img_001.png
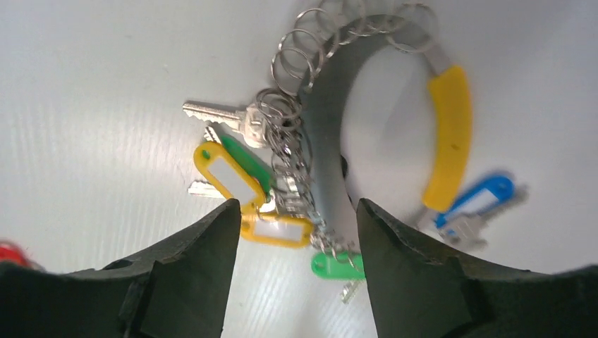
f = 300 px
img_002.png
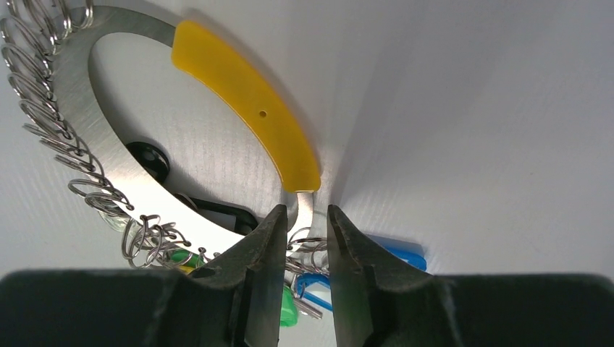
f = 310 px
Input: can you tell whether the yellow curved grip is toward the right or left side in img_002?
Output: Left.
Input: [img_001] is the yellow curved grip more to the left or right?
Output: Right.
